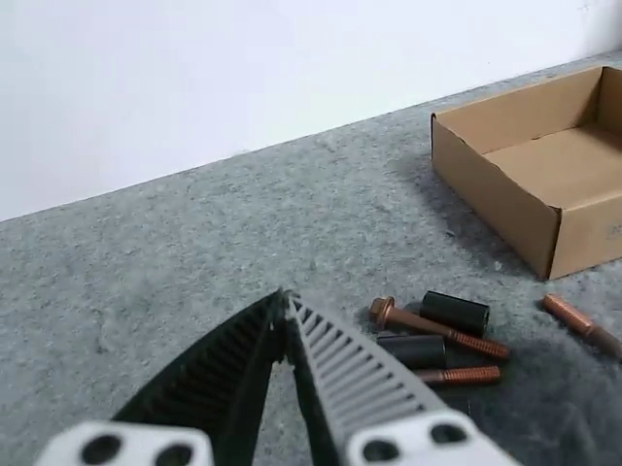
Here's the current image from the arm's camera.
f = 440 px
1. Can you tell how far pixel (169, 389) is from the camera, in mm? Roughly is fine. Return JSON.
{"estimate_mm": 90}
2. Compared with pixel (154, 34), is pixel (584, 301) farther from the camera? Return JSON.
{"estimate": false}
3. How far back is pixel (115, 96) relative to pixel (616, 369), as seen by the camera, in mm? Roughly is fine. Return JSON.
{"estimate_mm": 193}
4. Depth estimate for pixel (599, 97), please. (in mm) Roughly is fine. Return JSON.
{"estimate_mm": 365}
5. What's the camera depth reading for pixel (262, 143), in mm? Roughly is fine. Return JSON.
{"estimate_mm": 457}
